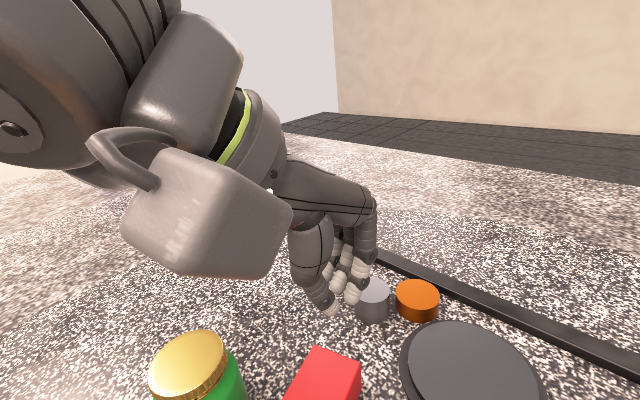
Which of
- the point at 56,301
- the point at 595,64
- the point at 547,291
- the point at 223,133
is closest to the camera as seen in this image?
the point at 223,133

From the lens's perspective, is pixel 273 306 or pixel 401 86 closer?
pixel 273 306

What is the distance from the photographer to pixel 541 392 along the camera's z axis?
0.267m

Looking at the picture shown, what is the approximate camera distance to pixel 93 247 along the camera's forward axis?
0.580 meters

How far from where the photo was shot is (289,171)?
0.447ft

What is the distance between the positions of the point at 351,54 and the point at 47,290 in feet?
19.709

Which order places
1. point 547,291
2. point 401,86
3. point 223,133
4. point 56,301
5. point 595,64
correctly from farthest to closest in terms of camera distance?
point 401,86
point 595,64
point 56,301
point 547,291
point 223,133

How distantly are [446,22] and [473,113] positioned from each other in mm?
1385

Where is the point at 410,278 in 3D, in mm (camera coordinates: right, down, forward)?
(128, 111, 417)

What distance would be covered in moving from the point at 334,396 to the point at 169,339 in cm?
23.1

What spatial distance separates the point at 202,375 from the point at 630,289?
49.6 cm

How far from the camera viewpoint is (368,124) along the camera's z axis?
5178 millimetres

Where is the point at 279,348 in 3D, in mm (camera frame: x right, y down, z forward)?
(-47, 171, 338)

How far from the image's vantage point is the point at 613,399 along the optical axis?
0.853ft

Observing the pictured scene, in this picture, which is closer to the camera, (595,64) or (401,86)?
(595,64)

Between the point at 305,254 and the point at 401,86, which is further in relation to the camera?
the point at 401,86

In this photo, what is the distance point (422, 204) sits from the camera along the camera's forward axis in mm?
607

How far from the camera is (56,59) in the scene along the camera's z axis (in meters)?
0.060

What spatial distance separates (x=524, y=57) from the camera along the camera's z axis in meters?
3.842

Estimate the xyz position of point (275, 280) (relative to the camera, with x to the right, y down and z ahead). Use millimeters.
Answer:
(-67, 121, 442)

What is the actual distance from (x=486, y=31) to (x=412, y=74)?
1.191 metres

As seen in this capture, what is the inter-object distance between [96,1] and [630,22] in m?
4.890

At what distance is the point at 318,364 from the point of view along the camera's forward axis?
27.3 cm
